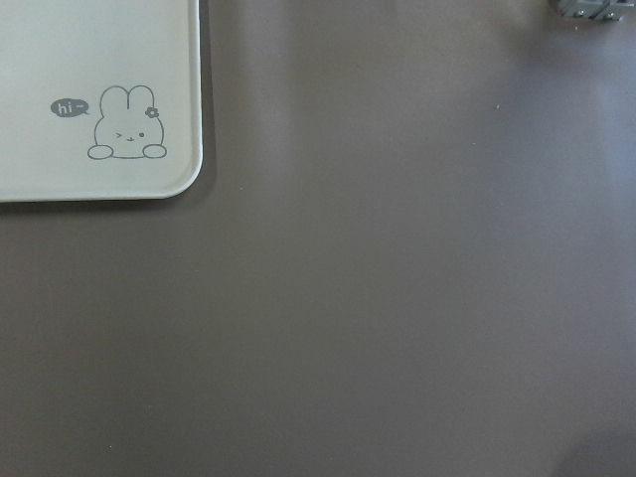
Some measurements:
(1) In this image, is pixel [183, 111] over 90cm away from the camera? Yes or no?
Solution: No.
